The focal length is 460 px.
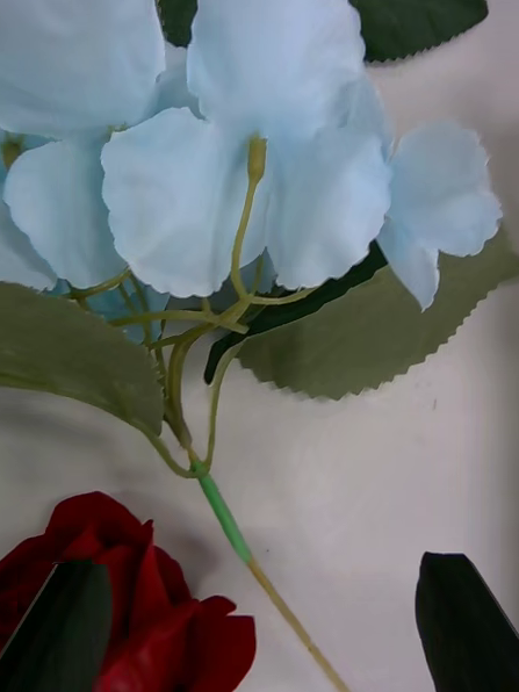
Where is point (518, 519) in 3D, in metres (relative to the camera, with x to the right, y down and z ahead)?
(0.096, 0.065, 0.170)

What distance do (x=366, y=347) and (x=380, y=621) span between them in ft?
0.341

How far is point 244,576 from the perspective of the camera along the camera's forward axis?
0.547ft

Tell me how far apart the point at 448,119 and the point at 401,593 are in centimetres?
17.1

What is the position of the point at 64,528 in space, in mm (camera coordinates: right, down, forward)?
(-66, 62, 152)

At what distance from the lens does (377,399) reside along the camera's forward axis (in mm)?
163

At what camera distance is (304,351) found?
15.6 centimetres

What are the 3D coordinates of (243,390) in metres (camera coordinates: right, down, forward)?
(-0.006, 0.016, 0.160)

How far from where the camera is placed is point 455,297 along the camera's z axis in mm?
160

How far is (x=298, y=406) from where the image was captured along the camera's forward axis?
0.162 meters

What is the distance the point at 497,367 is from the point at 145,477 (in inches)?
5.17

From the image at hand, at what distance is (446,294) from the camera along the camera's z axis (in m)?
0.160

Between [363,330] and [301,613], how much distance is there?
10.8cm

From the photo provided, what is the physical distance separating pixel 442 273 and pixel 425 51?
7.4 centimetres

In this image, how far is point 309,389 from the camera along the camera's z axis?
161 millimetres

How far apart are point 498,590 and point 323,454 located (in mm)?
86

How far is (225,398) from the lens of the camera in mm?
160

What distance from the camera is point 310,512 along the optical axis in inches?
6.51
